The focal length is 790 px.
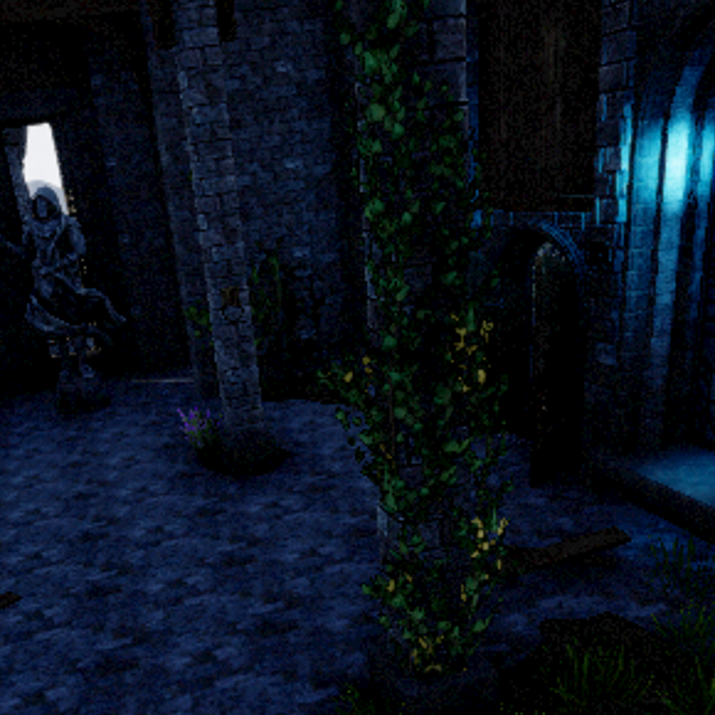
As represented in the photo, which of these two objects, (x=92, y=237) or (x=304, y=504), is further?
(x=92, y=237)

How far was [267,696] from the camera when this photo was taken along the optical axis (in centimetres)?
593

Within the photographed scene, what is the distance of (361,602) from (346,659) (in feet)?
3.10

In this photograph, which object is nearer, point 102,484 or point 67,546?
point 67,546

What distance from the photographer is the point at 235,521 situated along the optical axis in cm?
934

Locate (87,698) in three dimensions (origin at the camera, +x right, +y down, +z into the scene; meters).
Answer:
(-2.24, 2.83, 5.95)

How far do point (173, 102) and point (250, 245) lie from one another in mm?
2738

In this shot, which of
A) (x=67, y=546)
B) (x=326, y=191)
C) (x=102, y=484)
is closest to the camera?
(x=67, y=546)

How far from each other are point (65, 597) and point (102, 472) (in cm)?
394

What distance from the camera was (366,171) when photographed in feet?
15.4

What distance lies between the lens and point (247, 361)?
10675 mm

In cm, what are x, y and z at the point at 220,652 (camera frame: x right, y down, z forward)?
(-121, 261, 657)

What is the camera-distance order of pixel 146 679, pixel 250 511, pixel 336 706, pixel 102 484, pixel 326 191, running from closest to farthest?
pixel 336 706 → pixel 146 679 → pixel 250 511 → pixel 102 484 → pixel 326 191

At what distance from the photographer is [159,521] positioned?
9487 mm

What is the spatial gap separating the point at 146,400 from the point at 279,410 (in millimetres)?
3170

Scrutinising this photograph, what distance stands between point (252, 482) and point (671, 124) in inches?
239

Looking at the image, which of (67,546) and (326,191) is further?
(326,191)

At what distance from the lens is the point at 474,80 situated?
36.9ft

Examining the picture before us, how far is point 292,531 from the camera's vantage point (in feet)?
29.4

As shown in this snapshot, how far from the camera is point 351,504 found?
31.6 feet

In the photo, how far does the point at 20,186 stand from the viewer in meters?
37.2

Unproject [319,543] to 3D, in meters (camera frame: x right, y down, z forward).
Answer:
(-0.44, 2.08, 8.61)

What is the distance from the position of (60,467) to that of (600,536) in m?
8.02
